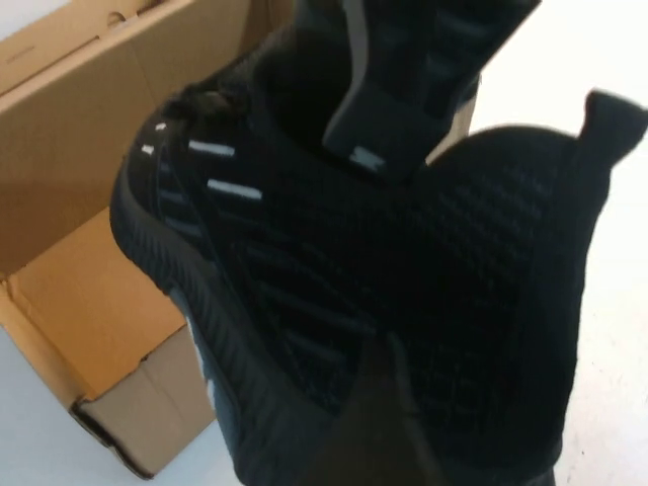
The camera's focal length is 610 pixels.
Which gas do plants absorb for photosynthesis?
Carbon dioxide

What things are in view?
A black shoe, a cardboard box and dark gripper fingers

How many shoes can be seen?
One

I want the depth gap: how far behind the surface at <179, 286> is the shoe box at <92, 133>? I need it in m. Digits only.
0.272

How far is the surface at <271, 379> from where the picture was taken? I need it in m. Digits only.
0.159

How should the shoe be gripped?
Pinch it firmly by the upper near the ankle opening, without crushing it.

